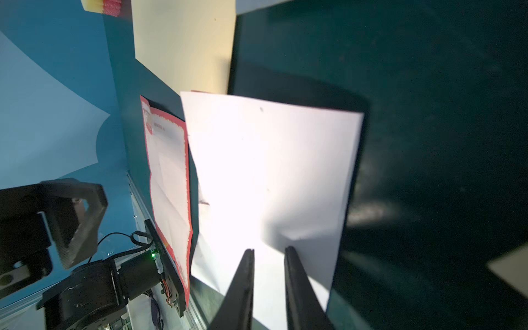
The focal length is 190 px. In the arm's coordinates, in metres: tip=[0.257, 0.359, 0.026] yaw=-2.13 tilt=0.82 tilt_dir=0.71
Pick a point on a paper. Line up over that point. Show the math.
Paper: at (165, 131)
Where the gripper would land: (283, 247)
Error right in the image ≈ -0.177 m
Error up in the image ≈ 0.046 m
Image right, in the arm's axes = (cos(yaw), sin(yaw)) = (cos(-2.13), sin(-2.13)) = (-0.531, -0.848)
Image up, in the arm's axes = (-sin(yaw), cos(yaw)) = (0.848, -0.531)
Move = error right × image right + error up × image up = -0.177 × (-0.531, -0.848) + 0.046 × (0.848, -0.531) = (0.133, 0.126) m
Goal = tip + move = (0.257, 0.359) + (0.133, 0.126) = (0.390, 0.485) m
Distance to move = √(0.133² + 0.126²) = 0.183 m
Already lined up (within 0.02 m)? 0.183 ≥ 0.02, so no
